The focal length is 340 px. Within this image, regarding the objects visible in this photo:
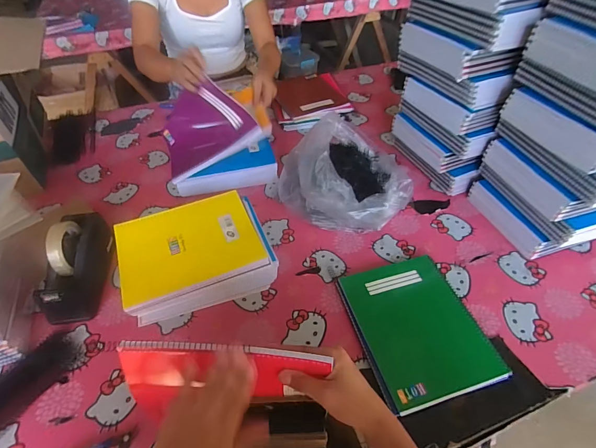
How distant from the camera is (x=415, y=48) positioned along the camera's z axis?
0.774 meters

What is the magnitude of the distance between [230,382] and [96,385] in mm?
338

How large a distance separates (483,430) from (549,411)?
42.39 inches

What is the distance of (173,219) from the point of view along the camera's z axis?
2.236 ft

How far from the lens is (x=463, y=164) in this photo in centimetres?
82.6

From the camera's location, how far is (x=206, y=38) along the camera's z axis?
44.07 inches

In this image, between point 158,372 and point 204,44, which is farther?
point 204,44

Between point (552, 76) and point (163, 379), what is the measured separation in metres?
0.758

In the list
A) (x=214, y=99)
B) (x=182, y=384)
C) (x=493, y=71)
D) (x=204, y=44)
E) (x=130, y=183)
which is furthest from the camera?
(x=204, y=44)

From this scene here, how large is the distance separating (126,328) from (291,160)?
0.499 meters

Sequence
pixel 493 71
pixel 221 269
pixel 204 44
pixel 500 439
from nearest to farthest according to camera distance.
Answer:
pixel 221 269, pixel 493 71, pixel 204 44, pixel 500 439

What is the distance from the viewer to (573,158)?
0.573m

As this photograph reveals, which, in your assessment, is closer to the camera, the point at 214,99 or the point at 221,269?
the point at 221,269

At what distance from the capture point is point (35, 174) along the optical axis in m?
0.914

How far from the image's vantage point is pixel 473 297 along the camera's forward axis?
668 mm

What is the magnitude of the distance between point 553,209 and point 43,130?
141.0cm

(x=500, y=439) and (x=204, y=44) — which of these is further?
(x=500, y=439)

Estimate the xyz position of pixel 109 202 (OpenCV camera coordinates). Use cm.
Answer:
(-48.9, -5.5, 87.0)

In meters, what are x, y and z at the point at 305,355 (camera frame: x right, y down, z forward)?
(0.009, 0.150, 0.385)

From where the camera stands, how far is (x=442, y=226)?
800mm

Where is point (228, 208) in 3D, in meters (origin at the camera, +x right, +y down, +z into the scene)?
(-0.146, -0.032, 0.704)

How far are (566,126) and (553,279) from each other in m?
0.312

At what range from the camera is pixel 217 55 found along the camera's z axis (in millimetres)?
1162
